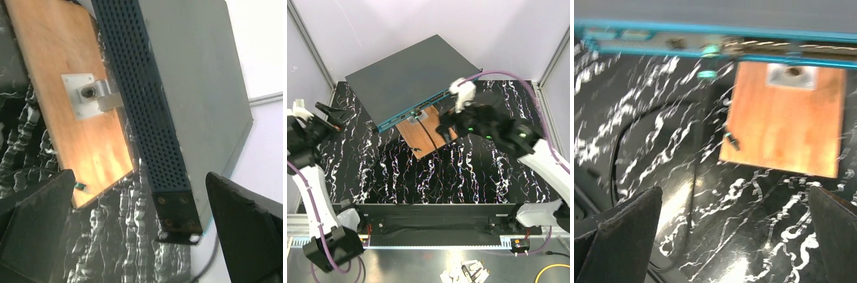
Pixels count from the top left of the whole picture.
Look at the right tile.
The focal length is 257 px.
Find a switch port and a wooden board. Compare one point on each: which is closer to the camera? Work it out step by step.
Switch port: pixel (722, 46), depth: about 23.6 cm
Wooden board: pixel (787, 123), depth: about 51.0 cm
Compare the depths: 23.6 < 51.0
Closer to the camera: switch port
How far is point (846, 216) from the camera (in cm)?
9.9
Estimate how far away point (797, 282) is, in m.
0.45
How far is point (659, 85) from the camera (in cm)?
56.5
